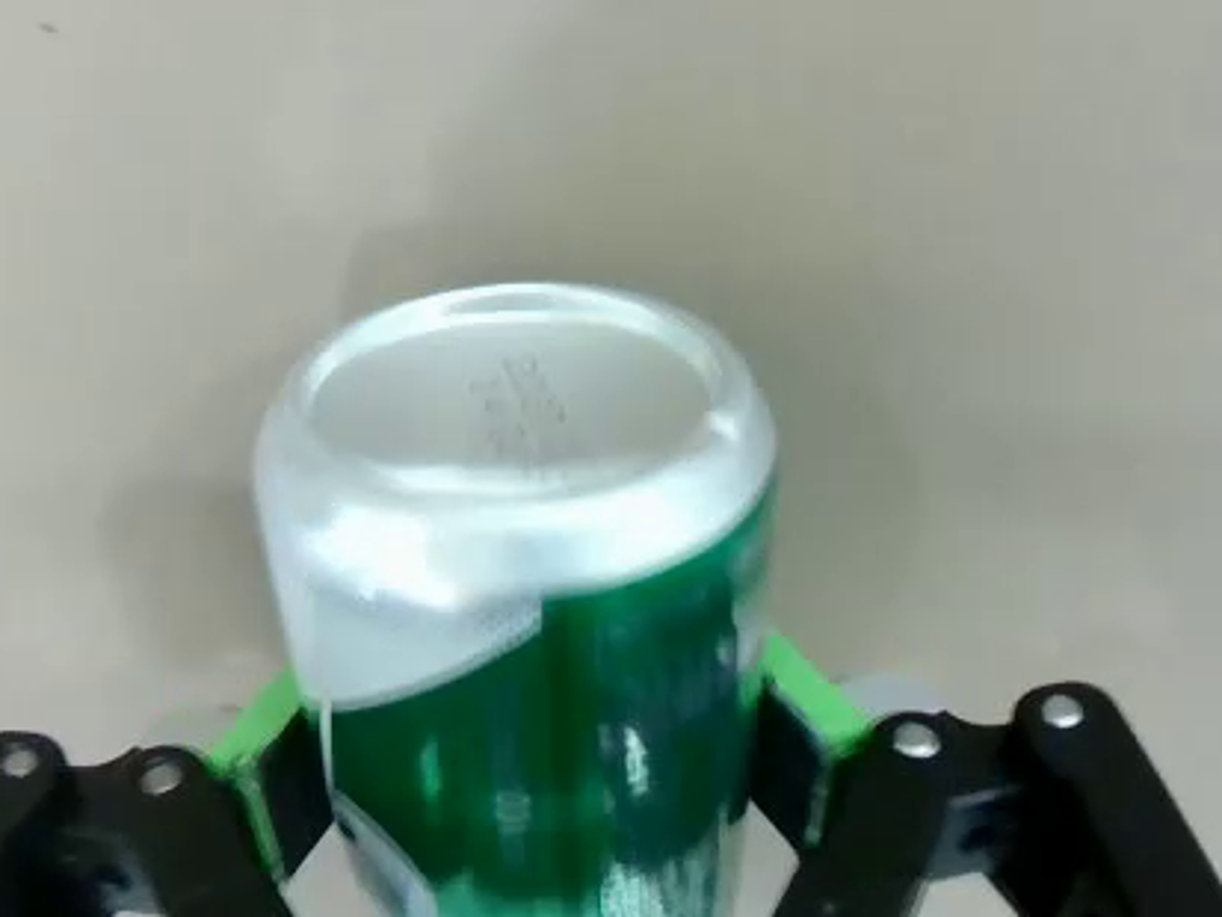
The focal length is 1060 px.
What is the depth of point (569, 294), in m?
0.12
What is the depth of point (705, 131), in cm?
12.8
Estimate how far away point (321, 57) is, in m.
0.12
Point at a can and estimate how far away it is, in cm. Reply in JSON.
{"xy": [513, 480], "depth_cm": 9.4}
